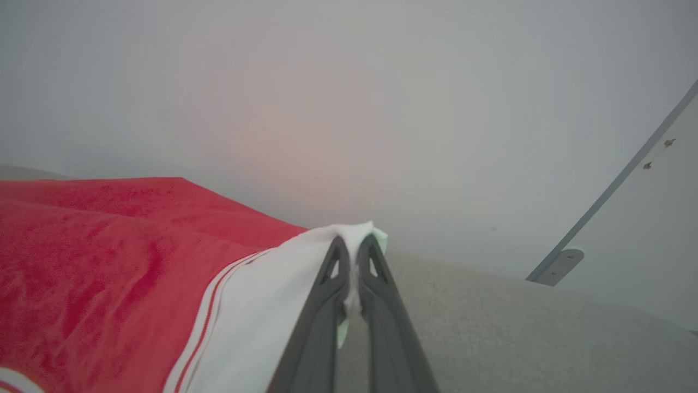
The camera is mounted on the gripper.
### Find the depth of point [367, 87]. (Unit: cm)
About 33.0 cm.

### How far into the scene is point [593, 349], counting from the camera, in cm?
About 25.7 cm.

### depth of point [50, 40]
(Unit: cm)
About 34.7 cm.

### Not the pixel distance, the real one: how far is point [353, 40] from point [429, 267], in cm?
About 27.3 cm.

